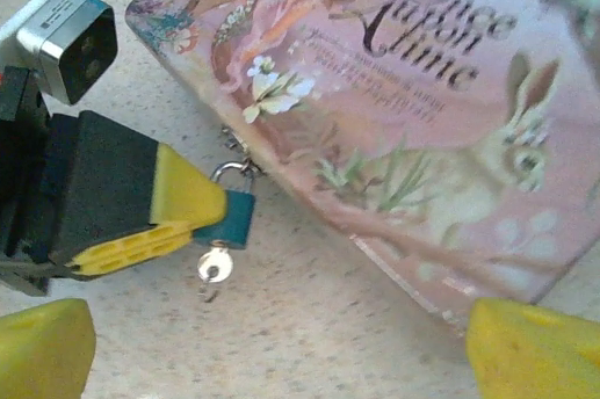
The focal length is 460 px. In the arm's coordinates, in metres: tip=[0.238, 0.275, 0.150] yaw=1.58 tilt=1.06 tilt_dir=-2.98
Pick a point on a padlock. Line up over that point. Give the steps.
Padlock: at (230, 232)
Spot straight below the gripper: (362, 390)
Gap right in the picture ~ -0.044 m
Gap up in the picture ~ 0.058 m
Picture right, in the arm's axes = (cos(yaw), sin(yaw)) = (cos(1.58), sin(1.58)) = (-0.009, 1.000)
Picture up, in the arm's axes = (-sin(yaw), cos(yaw)) = (-1.000, -0.009)
Move = gap right * picture right + gap up * picture up = -0.044 * (-0.009, 1.000) + 0.058 * (-1.000, -0.009) = (-0.058, -0.045) m
New position = tip + move = (0.238, 0.275) + (-0.058, -0.045) = (0.180, 0.230) m
Distance to move = sqrt((-0.058)**2 + (-0.045)**2) = 0.073 m
Lined up before the move (within 0.02 m)? 0.073 >= 0.02, so no
